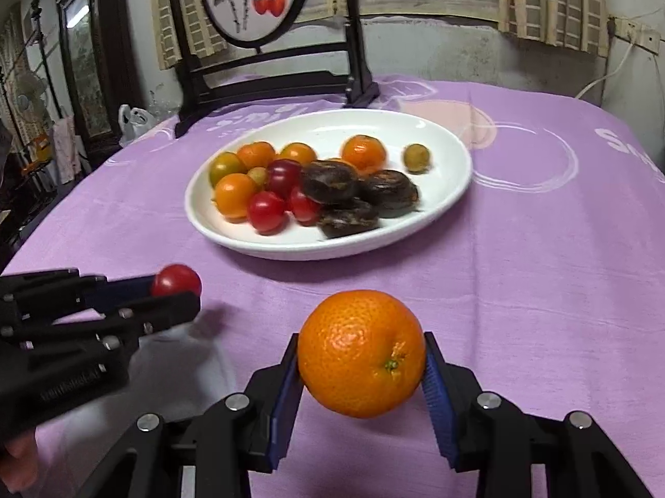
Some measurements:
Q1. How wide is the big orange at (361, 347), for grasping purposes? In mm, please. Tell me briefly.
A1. Somewhere near 42 millimetres.

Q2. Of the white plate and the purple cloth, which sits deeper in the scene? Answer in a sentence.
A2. The white plate is more distant.

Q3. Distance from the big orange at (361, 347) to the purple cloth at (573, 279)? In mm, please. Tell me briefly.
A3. 166 millimetres

